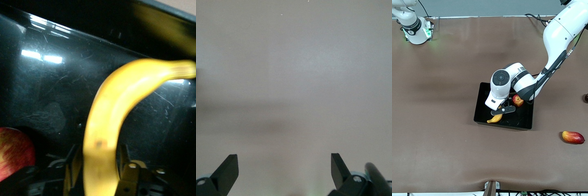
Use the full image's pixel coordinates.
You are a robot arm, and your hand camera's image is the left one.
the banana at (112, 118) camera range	0.126 metres
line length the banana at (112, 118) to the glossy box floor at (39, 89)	0.116 metres
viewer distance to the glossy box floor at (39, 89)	0.202 metres
